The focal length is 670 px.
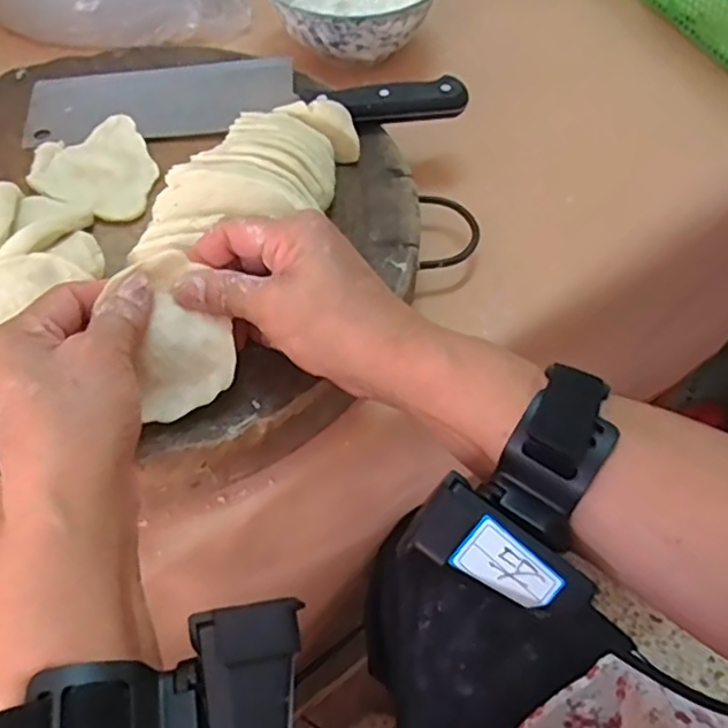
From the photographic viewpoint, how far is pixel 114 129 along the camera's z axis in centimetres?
43.5

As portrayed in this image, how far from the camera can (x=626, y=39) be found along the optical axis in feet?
1.91

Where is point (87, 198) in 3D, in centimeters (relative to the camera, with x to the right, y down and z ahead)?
(-16.5, -9.9, 39.9)

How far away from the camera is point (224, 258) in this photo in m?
0.31

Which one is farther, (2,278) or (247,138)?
(247,138)

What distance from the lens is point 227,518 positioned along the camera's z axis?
0.33 metres

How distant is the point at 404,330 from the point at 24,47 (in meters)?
0.50

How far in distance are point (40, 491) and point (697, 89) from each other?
0.57 metres

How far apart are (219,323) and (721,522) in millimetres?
225

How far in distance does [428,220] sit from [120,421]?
26.6cm

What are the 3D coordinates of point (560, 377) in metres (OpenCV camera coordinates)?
(0.084, 0.006, 0.286)

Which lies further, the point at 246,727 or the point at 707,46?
the point at 707,46

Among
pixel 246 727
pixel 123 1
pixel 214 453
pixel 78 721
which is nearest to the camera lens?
pixel 78 721

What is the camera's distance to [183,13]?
0.57 meters

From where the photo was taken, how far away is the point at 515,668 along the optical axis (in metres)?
0.45

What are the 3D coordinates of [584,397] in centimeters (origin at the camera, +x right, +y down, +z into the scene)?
(9.3, 1.4, 28.1)

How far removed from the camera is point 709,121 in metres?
0.56

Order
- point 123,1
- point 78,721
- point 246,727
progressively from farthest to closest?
point 123,1 > point 246,727 > point 78,721

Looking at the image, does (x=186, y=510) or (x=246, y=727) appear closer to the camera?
(x=246, y=727)

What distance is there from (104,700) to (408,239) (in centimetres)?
28.0

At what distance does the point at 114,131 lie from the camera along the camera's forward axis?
1.423 ft

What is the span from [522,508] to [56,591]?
17.7 centimetres

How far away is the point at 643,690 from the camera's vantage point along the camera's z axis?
1.262 feet
